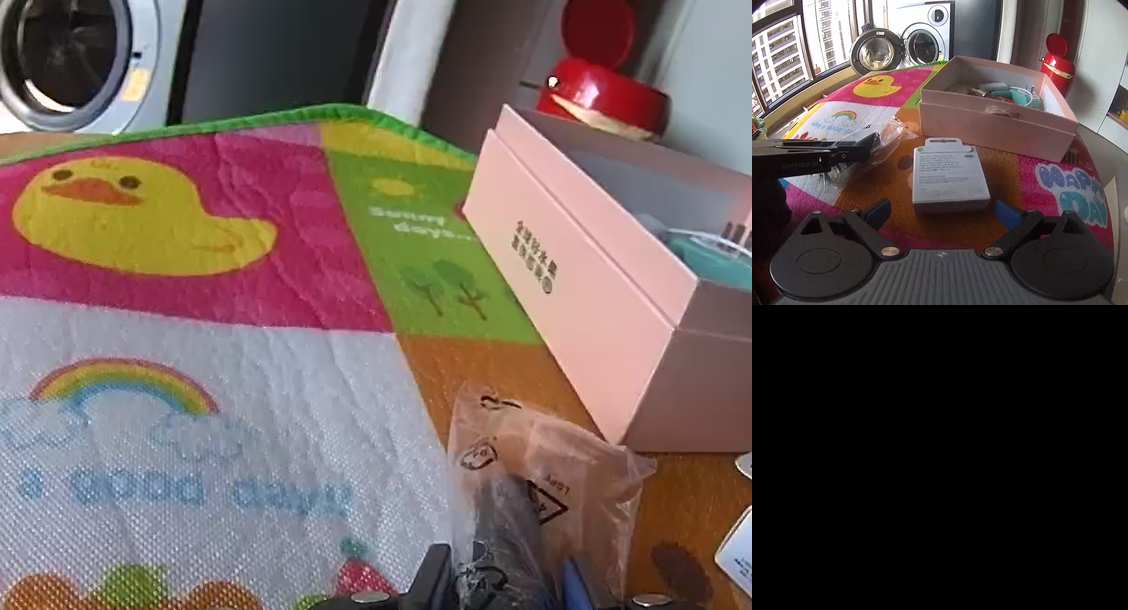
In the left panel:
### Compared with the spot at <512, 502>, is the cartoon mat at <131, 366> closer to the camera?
No.

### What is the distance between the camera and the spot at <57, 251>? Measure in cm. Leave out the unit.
25.7

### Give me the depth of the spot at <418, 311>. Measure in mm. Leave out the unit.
282

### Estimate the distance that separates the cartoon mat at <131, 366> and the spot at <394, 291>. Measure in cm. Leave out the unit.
12.2

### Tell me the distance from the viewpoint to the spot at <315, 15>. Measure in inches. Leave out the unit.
47.0

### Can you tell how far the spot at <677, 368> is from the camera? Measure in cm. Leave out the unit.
21.0

